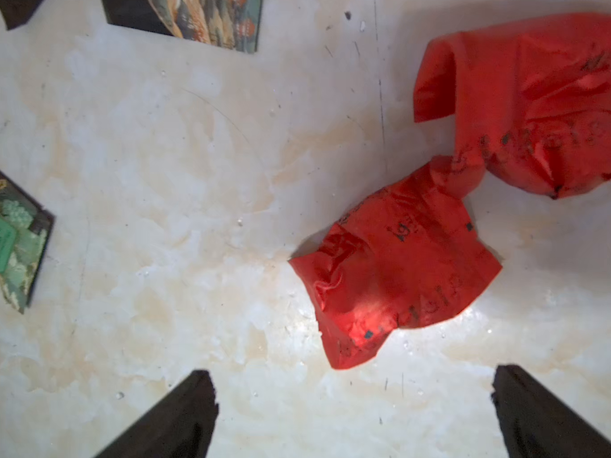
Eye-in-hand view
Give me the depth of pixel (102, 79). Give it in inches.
7.4
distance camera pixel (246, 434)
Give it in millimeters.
200
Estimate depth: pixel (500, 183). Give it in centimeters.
11.7
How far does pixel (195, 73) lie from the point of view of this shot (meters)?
0.164
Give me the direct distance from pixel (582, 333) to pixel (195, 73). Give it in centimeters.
21.8
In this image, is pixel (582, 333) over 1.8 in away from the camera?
yes
